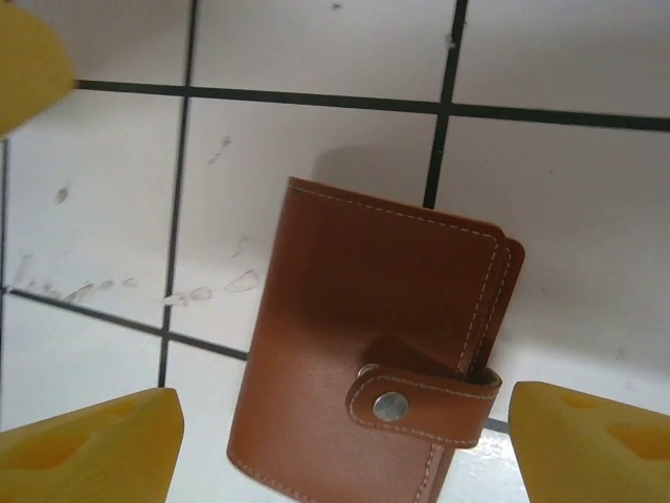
Query: If the gripper's shell got scuffed by the dark strip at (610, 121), which side, right or left in the camera's view, would the scuff least likely be on?
A: left
B: right
Result: A
Query: To nudge the dark strip with the gripper, which way should the gripper head, right or left, from the camera's view?
A: left
B: right
Result: B
